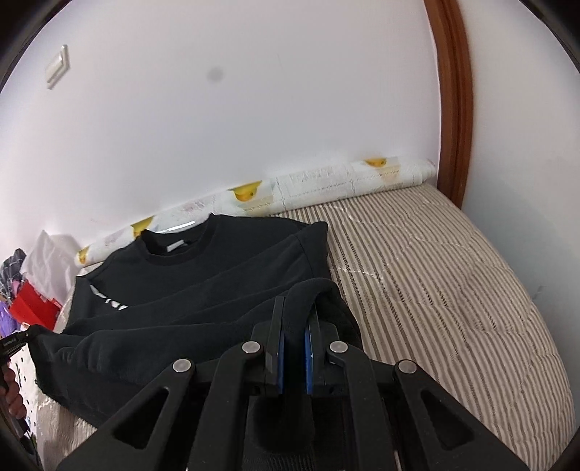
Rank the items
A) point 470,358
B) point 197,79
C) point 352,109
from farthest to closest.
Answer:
point 352,109, point 197,79, point 470,358

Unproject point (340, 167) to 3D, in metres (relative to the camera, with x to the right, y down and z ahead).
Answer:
(0.081, -0.131, 0.368)

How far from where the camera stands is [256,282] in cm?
25.1

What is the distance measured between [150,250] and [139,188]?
0.137 meters

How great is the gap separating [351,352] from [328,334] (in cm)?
1.7

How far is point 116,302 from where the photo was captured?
0.907 ft

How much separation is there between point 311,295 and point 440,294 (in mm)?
183

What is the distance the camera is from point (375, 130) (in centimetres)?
35.2

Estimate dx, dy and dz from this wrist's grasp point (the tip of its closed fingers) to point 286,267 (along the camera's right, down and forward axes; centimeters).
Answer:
(-0.9, -0.8, 12.2)

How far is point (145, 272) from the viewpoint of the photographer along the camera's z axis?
0.316m

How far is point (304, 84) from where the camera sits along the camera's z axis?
0.297 m

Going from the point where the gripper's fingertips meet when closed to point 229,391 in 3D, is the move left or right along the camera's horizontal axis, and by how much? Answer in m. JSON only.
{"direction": "left", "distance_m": 0.020}

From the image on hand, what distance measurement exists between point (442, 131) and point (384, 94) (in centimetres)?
15.2

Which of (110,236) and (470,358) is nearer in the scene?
(470,358)

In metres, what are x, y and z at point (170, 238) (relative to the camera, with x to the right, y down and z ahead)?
(-0.216, -0.007, 0.353)

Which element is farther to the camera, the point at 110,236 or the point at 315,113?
the point at 110,236

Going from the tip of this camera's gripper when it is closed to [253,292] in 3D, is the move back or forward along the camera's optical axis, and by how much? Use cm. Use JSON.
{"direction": "forward", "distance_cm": 11.1}

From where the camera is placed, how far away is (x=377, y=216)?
1.072ft

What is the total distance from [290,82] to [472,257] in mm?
374

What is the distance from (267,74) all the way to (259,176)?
7.27 inches

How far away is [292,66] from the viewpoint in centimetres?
27.7

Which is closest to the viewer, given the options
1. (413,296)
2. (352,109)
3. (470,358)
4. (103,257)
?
(470,358)

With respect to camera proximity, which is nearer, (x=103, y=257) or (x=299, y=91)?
(x=299, y=91)

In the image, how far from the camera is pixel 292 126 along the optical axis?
34.2 cm

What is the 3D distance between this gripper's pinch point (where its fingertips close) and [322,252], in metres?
0.137

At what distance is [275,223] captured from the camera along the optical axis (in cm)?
33.1

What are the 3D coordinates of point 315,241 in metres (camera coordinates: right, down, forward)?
(0.026, -0.002, 0.271)
